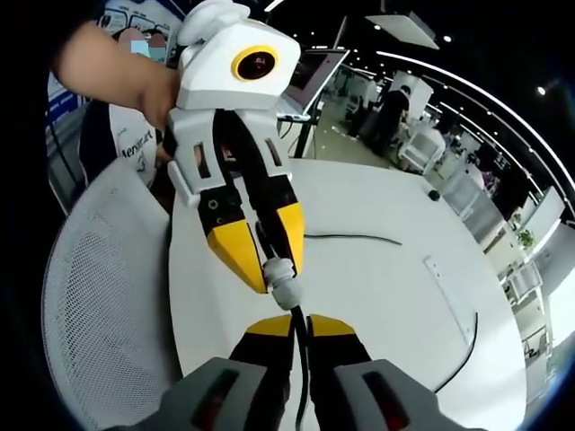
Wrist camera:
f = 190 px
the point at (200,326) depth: 0.21 metres
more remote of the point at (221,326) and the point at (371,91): the point at (371,91)
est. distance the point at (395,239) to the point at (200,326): 0.47 metres
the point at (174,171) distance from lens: 0.10 metres
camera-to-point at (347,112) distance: 3.66 metres
